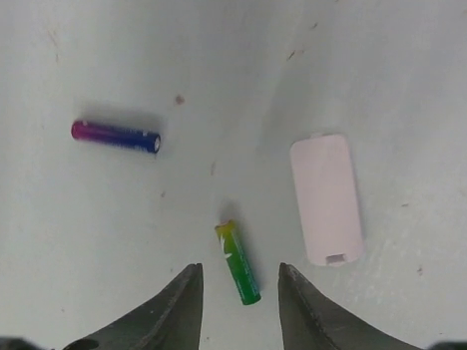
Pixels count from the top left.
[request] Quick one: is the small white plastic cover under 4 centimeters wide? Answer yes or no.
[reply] Yes.
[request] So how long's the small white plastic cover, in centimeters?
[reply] The longest visible dimension of the small white plastic cover is 6.4 centimeters.
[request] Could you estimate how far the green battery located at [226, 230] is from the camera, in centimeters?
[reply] In this image, the depth of the green battery located at [226, 230] is roughly 19.3 centimeters.
